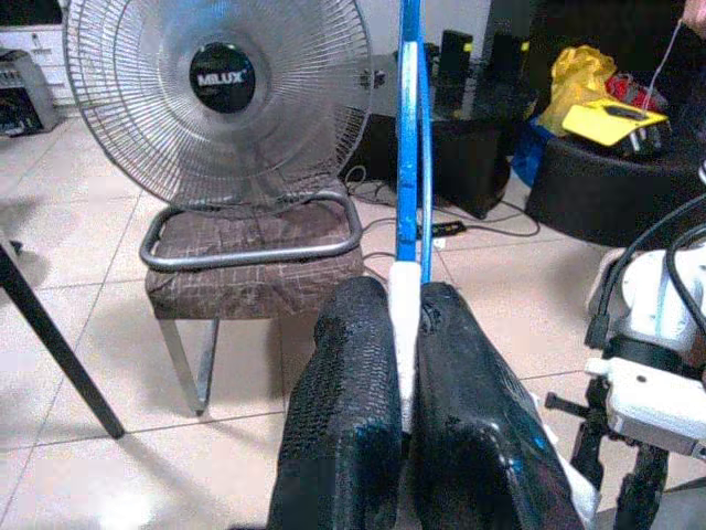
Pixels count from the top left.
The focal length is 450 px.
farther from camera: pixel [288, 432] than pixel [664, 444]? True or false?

false

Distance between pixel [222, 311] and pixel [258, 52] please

0.452 m

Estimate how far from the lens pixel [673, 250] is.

0.288 m

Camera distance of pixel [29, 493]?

0.885 m

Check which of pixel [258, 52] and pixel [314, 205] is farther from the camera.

pixel [314, 205]

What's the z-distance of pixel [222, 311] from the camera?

0.833 m

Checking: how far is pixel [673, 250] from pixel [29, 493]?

1.140 m

